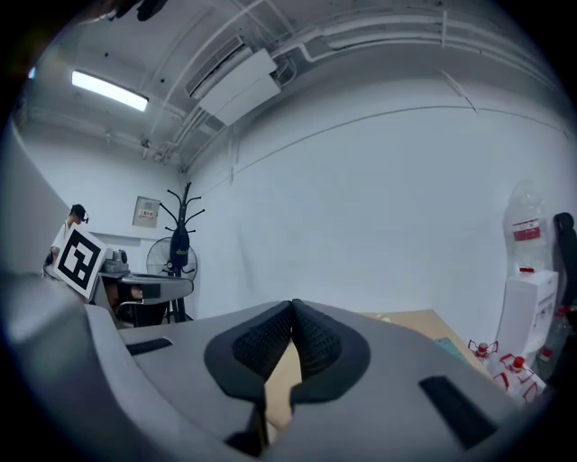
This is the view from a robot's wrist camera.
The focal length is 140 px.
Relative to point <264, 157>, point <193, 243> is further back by 2.0 ft.
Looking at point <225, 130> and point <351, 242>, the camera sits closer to point <351, 242>.
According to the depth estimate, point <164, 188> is 8.0 ft from the camera.
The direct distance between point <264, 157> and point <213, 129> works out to 5.8 ft.
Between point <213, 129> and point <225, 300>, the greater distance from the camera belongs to point <213, 129>.
